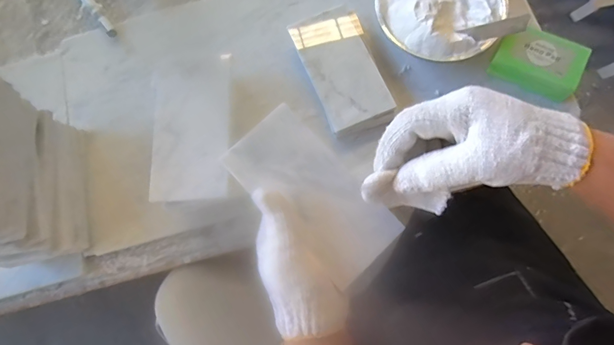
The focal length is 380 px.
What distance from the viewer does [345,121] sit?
430 mm

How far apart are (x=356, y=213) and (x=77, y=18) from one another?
0.495 m

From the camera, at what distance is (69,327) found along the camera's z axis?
3.817 feet

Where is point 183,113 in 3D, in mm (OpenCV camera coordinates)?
(-125, -60, 377)

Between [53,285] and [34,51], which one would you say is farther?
[34,51]

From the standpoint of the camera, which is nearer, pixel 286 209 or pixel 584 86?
pixel 286 209

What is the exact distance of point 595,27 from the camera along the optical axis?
4.926 ft

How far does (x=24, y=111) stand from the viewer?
387 millimetres

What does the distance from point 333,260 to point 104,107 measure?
0.362m

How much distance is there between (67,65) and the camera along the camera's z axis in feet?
1.636

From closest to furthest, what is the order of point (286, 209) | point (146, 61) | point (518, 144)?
point (518, 144) < point (286, 209) < point (146, 61)

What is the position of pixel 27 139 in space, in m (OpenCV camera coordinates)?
(-0.285, -0.034, 0.383)

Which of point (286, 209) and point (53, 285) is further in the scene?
point (53, 285)

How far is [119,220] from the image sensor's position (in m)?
0.444

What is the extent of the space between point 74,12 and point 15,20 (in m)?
0.087

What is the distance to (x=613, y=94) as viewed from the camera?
1.369m

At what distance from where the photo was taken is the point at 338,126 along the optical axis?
0.429 meters

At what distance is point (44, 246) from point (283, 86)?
0.302 meters

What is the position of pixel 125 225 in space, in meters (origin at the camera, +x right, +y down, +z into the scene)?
(-0.215, 0.063, 0.444)

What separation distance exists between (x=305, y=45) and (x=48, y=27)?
37.4cm

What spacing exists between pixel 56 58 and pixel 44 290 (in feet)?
0.986

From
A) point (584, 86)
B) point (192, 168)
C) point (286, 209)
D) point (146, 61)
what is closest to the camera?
point (286, 209)

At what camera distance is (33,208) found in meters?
0.370
